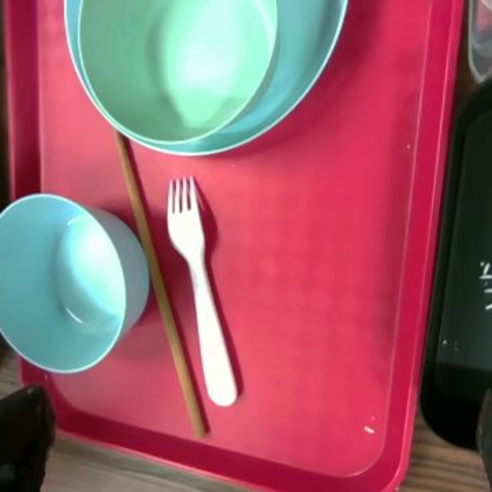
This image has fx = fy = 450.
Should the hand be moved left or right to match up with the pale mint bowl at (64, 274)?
left
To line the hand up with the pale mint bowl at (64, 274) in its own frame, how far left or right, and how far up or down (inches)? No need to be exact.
6 inches left, 4 inches down
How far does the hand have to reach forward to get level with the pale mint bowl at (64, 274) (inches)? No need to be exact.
9 inches
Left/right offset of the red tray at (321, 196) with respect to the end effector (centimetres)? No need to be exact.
3 centimetres right
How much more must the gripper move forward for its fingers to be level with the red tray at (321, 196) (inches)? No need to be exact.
7 inches
